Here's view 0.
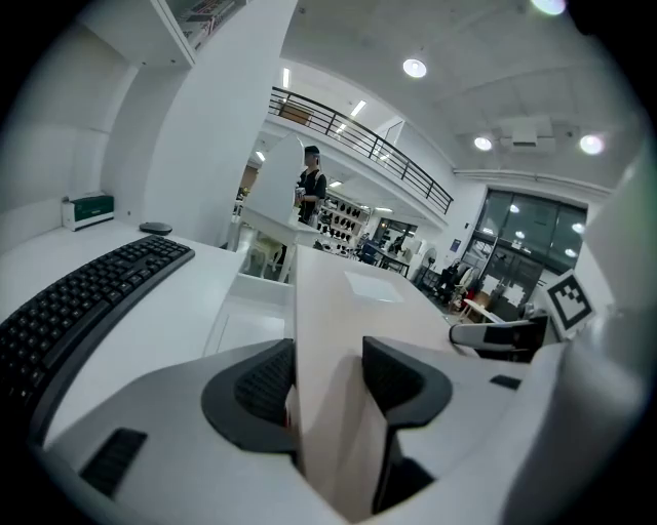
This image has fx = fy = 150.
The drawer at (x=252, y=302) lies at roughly 0.44 meters from the camera.
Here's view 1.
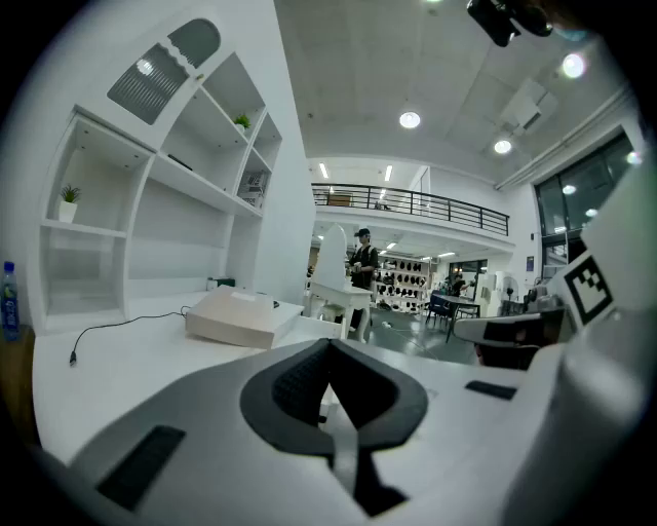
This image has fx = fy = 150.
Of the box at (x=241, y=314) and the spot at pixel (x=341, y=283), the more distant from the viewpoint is the spot at pixel (x=341, y=283).
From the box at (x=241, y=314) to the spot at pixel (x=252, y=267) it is 0.57 meters.
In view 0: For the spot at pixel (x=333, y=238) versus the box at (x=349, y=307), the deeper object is the spot at pixel (x=333, y=238).
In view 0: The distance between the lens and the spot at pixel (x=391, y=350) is 0.07 meters.
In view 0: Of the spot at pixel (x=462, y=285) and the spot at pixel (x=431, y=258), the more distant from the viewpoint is the spot at pixel (x=431, y=258).
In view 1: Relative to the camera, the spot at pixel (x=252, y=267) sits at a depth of 0.93 meters.
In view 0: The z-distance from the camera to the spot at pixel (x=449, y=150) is 3.83 meters.
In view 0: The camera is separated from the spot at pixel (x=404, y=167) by 4.02 meters.
